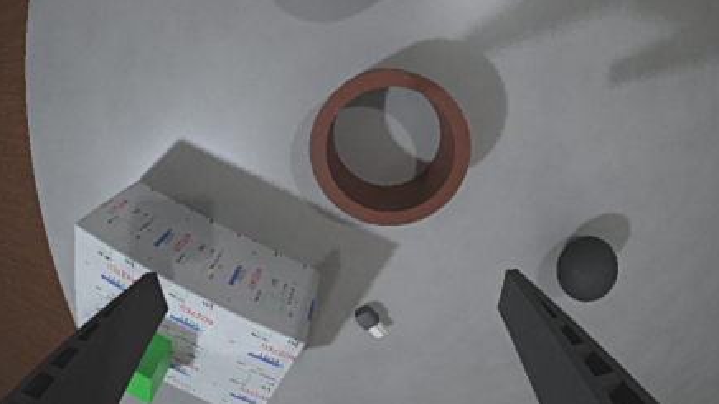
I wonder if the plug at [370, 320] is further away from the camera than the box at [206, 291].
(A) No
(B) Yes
B
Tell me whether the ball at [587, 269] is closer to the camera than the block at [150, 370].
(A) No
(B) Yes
A
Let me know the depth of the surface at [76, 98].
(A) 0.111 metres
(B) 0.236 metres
B
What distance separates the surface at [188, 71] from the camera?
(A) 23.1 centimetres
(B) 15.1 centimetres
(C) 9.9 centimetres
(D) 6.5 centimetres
A
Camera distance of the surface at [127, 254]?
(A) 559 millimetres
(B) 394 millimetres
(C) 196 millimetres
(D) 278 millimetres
C
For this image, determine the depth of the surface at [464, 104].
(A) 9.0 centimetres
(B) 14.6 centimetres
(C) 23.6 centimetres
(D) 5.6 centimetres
C
